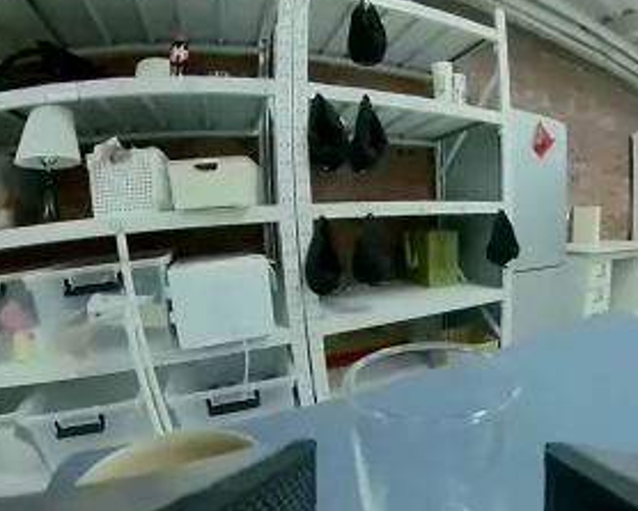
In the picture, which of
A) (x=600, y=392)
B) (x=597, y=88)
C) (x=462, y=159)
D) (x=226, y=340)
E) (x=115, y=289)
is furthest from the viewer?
(x=597, y=88)

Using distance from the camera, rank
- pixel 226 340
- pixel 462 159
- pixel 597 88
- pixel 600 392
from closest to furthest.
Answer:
pixel 600 392 < pixel 226 340 < pixel 462 159 < pixel 597 88

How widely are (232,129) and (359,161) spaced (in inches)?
29.15

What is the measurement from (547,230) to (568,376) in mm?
1524

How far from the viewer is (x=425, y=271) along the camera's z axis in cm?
162.0

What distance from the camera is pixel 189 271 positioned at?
103.2 centimetres

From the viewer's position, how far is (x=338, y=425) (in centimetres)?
31.3

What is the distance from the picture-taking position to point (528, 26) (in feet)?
6.472

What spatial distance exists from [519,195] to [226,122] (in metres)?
1.384

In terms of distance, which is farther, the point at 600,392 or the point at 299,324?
the point at 299,324

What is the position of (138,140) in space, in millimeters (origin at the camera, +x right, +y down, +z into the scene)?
(-833, -508, 1547)

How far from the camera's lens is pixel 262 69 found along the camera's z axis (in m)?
1.620

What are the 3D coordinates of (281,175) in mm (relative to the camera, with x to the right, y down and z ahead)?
(-129, -261, 1152)

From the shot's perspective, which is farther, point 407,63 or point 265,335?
point 407,63

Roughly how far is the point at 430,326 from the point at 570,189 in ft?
5.664

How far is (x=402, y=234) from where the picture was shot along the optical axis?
6.265 ft

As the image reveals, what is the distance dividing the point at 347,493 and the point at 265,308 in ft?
2.965

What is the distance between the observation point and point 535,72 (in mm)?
2101

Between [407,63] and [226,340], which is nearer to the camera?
[226,340]

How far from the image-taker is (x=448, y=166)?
6.012 ft

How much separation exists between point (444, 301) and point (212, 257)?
3.014 feet

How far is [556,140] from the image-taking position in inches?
58.37

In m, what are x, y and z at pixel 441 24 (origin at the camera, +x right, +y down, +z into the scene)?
(0.456, -0.991, 1.236)
